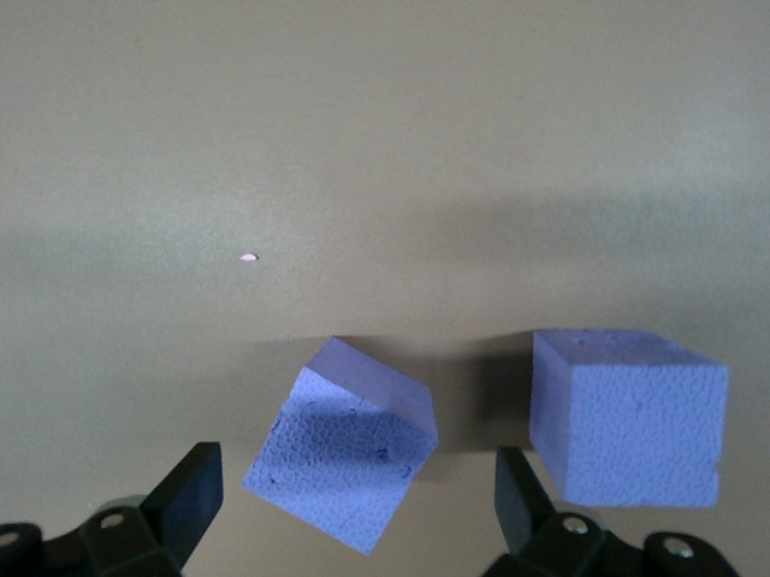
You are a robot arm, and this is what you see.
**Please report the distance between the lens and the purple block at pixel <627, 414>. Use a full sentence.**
Looking through the camera, the purple block at pixel <627, 414> is about 17.9 centimeters away.

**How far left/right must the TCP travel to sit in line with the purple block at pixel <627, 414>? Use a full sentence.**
Centering the tool tip on the purple block at pixel <627, 414> calls for a sideways translation of 10.3 centimeters to the right.

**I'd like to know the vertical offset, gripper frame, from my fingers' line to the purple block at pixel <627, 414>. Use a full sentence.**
Aligning the fingers with the purple block at pixel <627, 414>, as seen in the wrist camera, takes a vertical move of 1.4 centimeters up.

